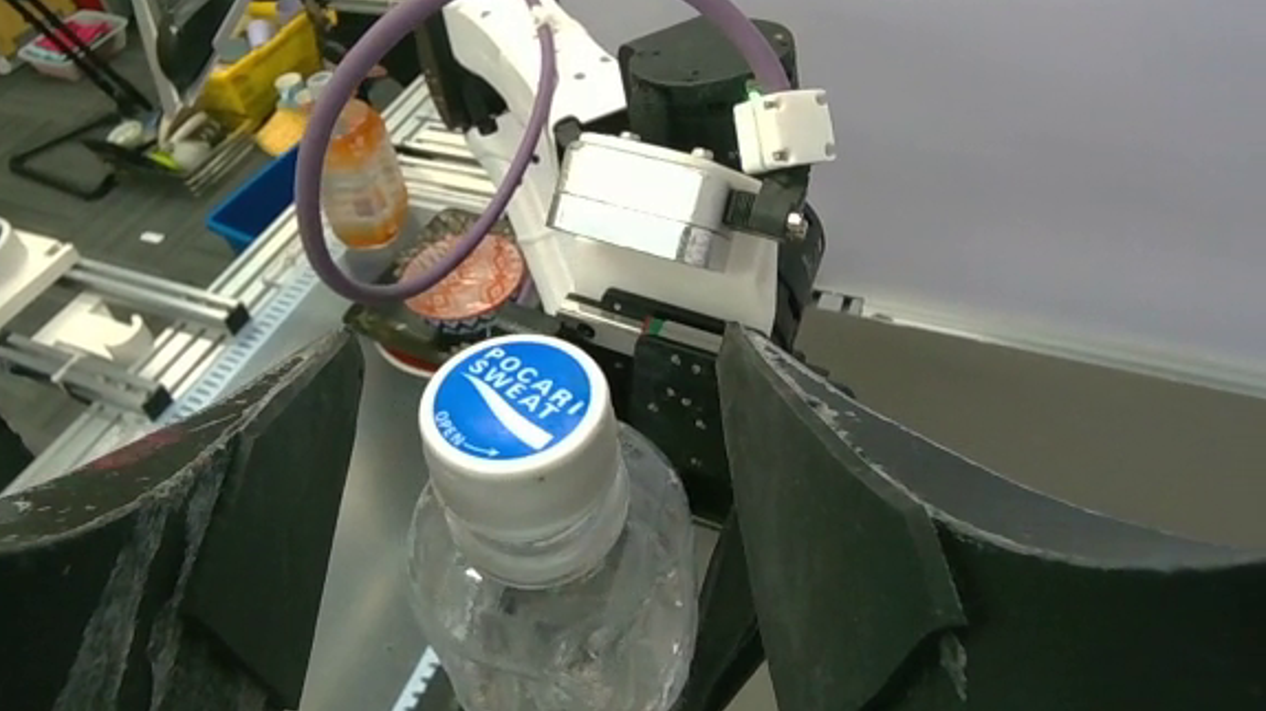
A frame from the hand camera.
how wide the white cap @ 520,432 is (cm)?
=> 3
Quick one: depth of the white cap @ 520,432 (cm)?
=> 13
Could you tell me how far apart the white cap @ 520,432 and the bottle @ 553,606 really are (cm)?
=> 4
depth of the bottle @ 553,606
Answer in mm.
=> 150
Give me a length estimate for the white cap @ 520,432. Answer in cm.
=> 4
